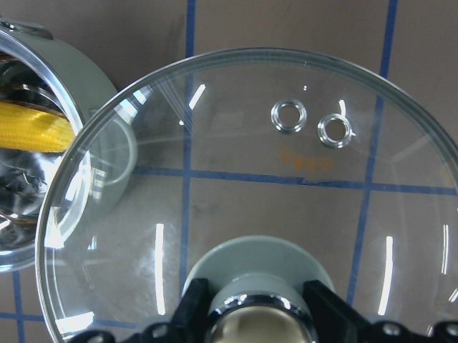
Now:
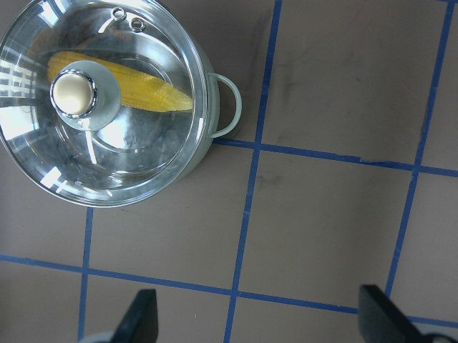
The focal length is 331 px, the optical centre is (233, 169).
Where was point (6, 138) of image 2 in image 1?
out of view
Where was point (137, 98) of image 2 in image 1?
[22, 142]
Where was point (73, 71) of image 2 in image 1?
out of view
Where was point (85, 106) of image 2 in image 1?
out of view
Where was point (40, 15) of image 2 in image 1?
out of view
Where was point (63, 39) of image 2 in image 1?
out of view
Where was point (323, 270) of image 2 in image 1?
hidden
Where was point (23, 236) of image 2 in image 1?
out of view
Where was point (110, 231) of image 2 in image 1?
[39, 275]
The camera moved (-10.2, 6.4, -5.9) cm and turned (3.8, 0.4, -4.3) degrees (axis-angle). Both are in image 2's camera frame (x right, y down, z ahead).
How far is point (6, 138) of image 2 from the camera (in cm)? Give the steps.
Match in image 1: out of view, so can't triangulate
Depth ≈ 36.7 cm
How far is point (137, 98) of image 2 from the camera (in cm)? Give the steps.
Match in image 1: (22, 142)
Lens distortion: small
Without the rotation = (22, 142) rotated by (-3.8, -0.4, 4.3) degrees = (22, 148)
Shift in x = 22 − 137 = -115 px
Pixels from centre = 22 − 233 = -211 px
Depth = (focal length × move right − pixels from centre × move ahead) / shift = (331 × (-10.2) − (-211) × (-5.9)) / (-115) = (-3376.2 − 1244.9) / (-115) = -4621.1 / (-115) = 40.2 cm
